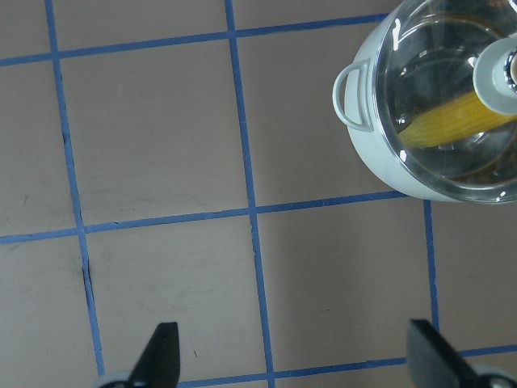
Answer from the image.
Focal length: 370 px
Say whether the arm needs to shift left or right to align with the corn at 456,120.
right
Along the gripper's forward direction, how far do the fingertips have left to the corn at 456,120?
270 millimeters
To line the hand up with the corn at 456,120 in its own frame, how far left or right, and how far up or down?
right 207 millimeters and up 113 millimeters
